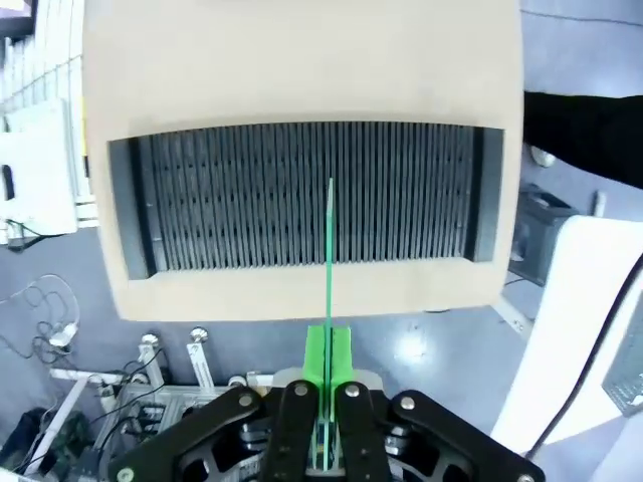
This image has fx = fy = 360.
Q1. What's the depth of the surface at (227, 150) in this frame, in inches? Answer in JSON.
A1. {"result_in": 15.8}

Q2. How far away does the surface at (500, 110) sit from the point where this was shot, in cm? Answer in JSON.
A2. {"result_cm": 42.8}

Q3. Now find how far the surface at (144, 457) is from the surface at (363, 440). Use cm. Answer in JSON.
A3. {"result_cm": 5.7}

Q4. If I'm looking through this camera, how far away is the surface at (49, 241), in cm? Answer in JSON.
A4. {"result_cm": 131.6}

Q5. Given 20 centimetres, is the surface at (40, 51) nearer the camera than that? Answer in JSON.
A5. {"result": false}

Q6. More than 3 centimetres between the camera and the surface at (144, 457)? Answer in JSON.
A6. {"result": true}

